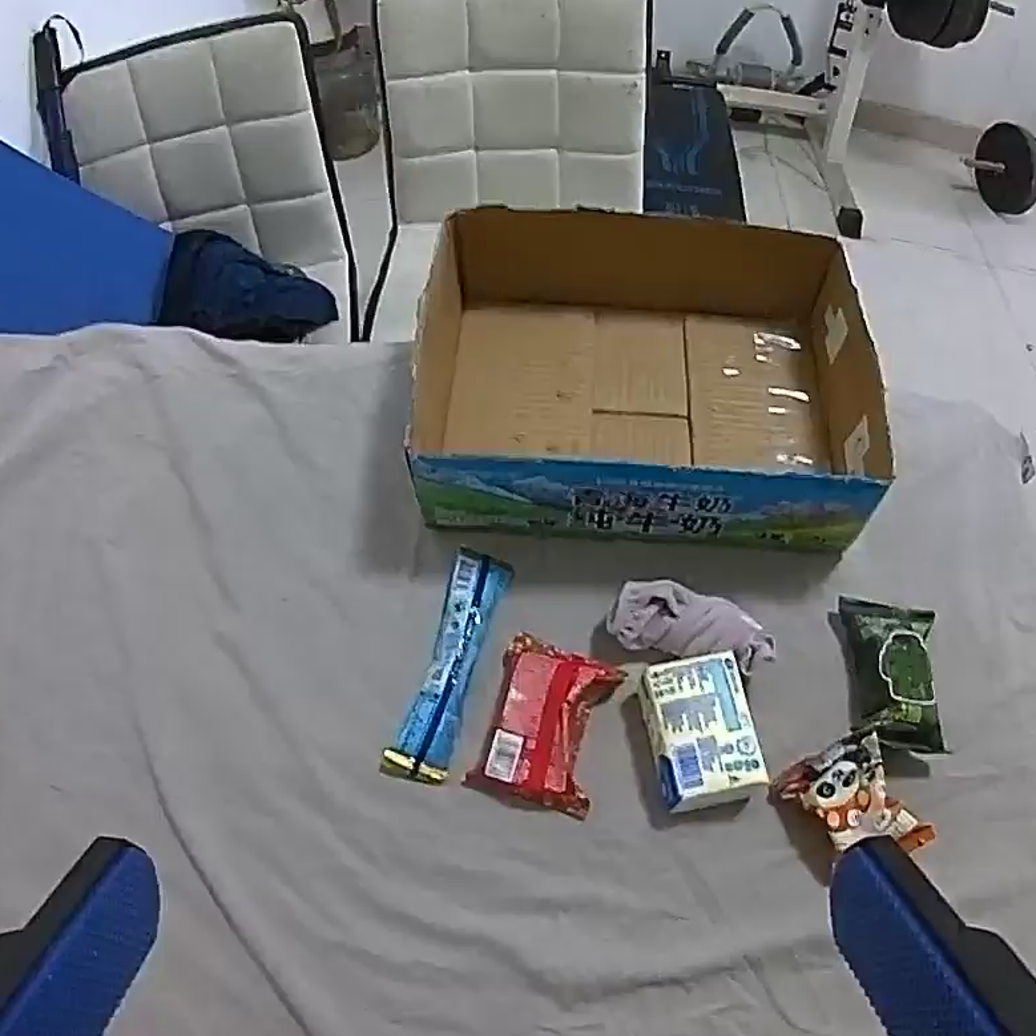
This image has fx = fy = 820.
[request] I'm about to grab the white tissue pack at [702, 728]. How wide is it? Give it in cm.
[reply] 6.0
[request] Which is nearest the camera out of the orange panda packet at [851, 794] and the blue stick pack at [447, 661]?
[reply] orange panda packet
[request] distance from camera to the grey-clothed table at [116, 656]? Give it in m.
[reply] 0.543
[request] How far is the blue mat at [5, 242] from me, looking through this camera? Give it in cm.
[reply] 74.4
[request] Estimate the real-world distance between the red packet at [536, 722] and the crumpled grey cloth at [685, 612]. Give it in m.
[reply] 0.112
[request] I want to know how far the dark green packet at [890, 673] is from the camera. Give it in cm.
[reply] 44.9
